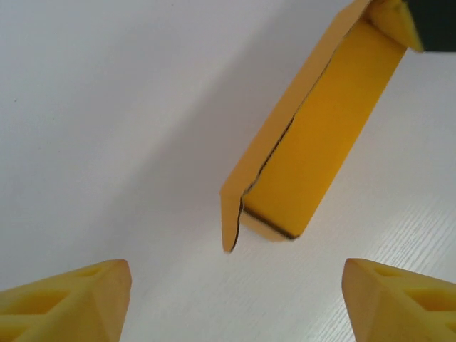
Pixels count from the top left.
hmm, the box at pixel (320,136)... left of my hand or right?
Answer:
I'd say right.
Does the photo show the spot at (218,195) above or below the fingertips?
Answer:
In the photo, the spot at (218,195) is above the fingertips.
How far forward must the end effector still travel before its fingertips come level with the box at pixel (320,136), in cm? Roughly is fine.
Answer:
Approx. 8 centimetres.
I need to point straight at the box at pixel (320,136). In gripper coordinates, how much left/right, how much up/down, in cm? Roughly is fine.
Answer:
Move the gripper 5 centimetres right and 2 centimetres up.
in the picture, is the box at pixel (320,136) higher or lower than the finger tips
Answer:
In the picture, the box at pixel (320,136) appears higher than the finger tips.
